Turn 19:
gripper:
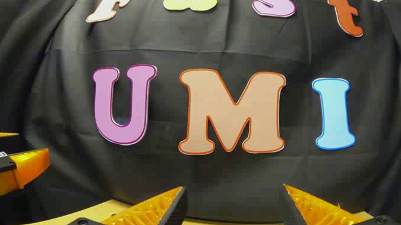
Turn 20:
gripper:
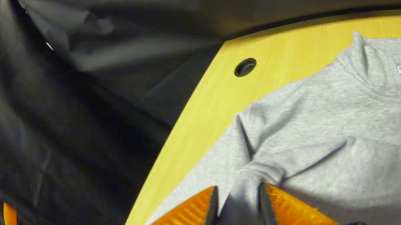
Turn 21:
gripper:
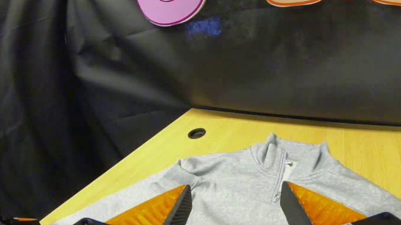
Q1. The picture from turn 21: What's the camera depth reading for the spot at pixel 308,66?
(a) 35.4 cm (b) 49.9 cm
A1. a

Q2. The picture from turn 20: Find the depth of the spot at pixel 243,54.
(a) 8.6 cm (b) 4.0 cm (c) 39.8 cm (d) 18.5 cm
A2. c

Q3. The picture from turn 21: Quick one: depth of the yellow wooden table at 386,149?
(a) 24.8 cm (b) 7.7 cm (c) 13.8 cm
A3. a

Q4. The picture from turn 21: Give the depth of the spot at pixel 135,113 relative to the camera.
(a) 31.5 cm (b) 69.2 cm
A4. b

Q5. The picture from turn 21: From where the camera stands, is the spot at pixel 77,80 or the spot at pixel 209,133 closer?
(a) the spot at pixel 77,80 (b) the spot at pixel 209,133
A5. b

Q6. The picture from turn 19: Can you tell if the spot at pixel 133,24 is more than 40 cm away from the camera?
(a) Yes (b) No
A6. a

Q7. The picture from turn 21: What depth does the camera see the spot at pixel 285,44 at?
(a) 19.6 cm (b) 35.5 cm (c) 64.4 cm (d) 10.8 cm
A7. b

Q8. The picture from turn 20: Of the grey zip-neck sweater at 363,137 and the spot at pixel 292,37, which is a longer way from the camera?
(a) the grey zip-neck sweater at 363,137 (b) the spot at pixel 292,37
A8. b

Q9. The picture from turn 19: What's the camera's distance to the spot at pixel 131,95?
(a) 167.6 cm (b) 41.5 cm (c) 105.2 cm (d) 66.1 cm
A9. d

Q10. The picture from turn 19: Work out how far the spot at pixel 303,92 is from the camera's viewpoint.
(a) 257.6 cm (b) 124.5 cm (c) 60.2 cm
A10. c

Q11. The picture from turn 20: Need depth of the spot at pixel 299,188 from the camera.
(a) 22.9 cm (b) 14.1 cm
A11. b

